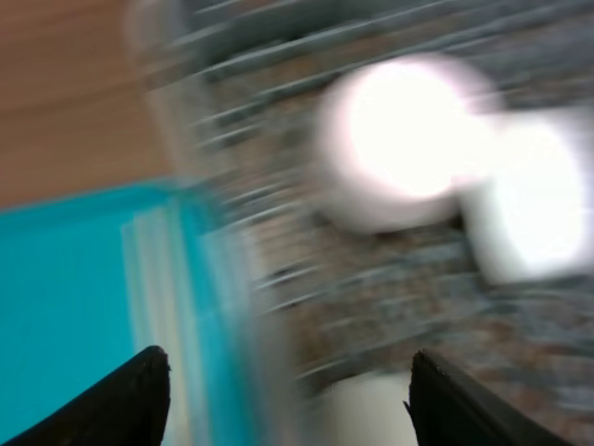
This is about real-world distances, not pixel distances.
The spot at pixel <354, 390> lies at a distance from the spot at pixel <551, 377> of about 5.9 inches.
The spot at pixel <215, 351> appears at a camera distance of 12.0 inches.
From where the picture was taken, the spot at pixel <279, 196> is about 12.6 inches away.
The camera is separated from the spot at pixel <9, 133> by 13.0 inches.
